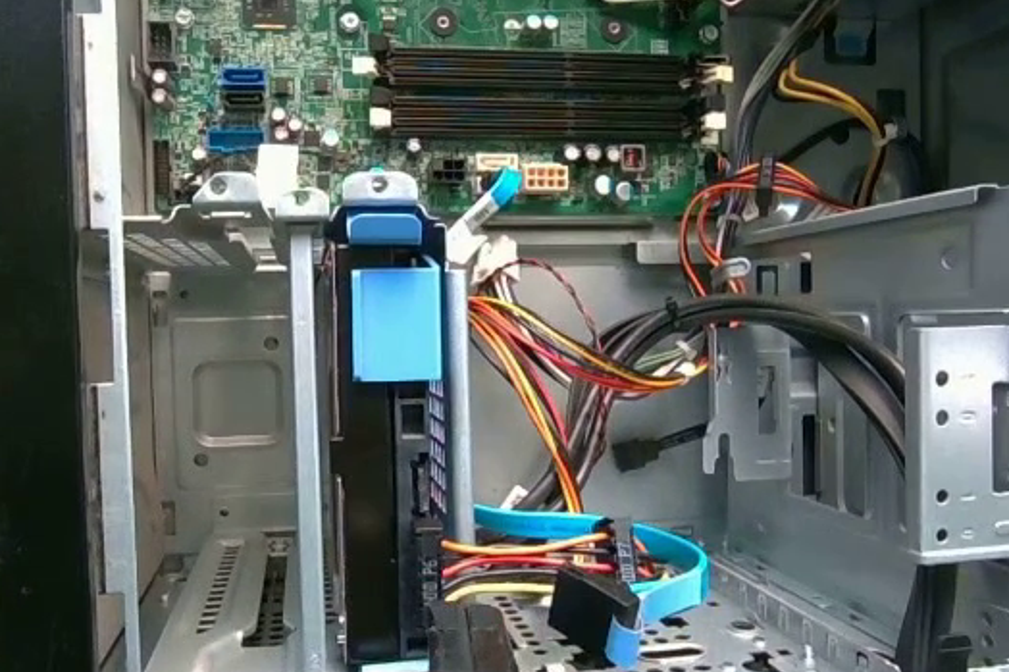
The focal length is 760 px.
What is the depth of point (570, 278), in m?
0.340
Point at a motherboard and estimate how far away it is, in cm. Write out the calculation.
Position in the image: (407, 22)
Opposite edges: (147, 46), (719, 46)
Span in the image = 719 - 147 = 572 px
Physical span ≈ 24.1 cm
Depth = focal length · physical span / span in the image = 760 · 24.1 / 572 = 32.0 cm
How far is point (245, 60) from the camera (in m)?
0.306
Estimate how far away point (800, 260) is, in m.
0.294
